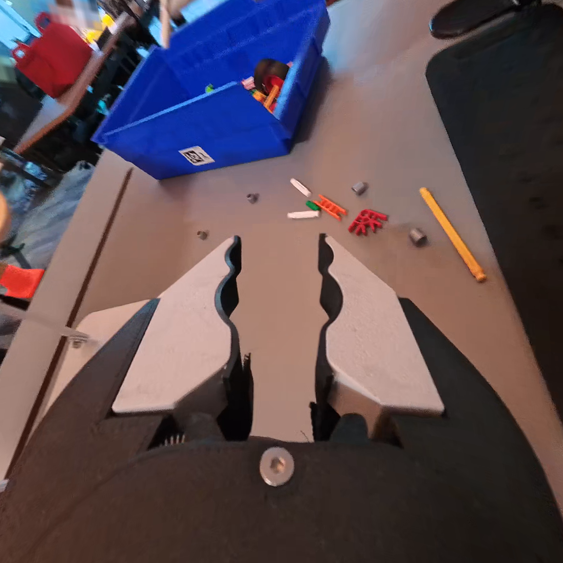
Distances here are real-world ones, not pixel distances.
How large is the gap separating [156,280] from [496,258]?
0.344 meters

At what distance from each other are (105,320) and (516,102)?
0.469m

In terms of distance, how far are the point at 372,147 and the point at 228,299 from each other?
0.808ft

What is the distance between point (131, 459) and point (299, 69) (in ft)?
1.198

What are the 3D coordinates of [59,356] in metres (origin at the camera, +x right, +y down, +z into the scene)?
(-0.307, 0.102, 0.398)

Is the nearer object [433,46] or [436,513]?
[436,513]

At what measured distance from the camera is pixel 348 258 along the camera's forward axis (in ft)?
0.368

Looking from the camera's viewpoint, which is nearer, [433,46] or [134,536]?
[134,536]

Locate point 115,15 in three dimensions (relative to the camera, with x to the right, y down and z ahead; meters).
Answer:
(-1.355, -2.180, 2.220)

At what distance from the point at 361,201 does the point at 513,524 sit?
24.0 centimetres

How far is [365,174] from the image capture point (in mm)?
266

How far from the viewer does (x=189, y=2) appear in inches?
7.03

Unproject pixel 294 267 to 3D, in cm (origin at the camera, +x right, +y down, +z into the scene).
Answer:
(1.2, -1.4, 26.3)

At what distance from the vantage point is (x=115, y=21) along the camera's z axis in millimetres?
2223

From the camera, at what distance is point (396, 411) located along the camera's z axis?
0.063 metres

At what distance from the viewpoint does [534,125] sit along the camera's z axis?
189mm

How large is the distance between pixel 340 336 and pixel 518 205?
17.5 centimetres

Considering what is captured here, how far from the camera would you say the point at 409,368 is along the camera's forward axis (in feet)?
0.235

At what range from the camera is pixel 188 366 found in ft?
0.236

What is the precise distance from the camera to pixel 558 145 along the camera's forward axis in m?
0.177
